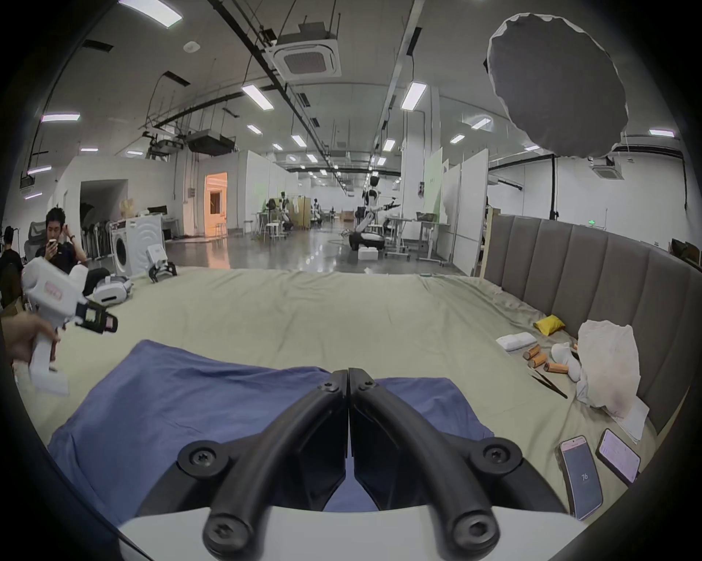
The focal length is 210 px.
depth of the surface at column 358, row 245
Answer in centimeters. The depth is 396.5 centimeters.
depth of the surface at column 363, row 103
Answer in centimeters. The depth is 500.7 centimeters.
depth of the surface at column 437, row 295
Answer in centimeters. The depth is 72.2 centimeters.
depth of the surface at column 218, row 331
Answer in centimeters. The depth is 42.8 centimeters.
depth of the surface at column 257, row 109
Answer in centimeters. The depth is 461.9 centimeters.
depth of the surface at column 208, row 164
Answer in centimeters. The depth is 543.9 centimeters.
